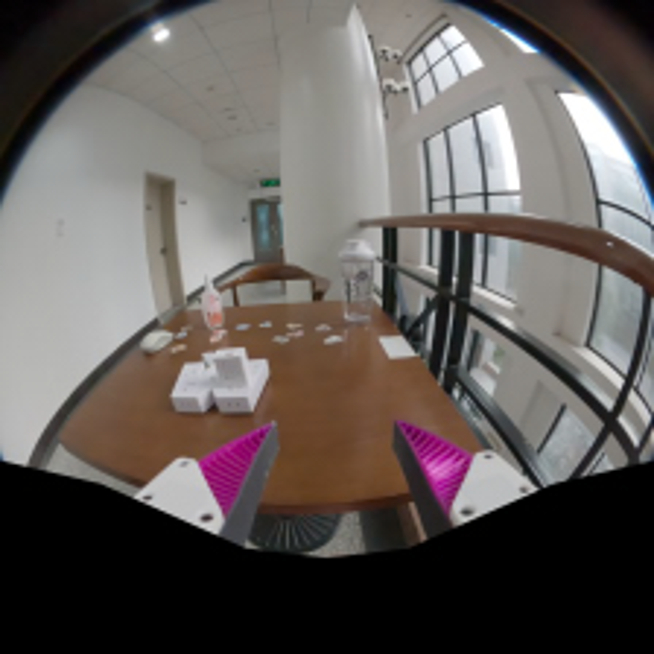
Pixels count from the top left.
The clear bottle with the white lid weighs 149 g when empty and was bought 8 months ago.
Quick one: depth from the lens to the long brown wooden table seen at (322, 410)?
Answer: It's roughly 355 mm from the lens.
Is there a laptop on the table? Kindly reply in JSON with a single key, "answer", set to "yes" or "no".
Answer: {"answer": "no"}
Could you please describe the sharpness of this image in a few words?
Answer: Slightly blurry and low-resolution
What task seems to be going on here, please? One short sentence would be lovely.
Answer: A gripper seems to be getting ready to handle the small items on a table.
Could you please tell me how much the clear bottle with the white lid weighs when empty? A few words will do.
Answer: 149 g
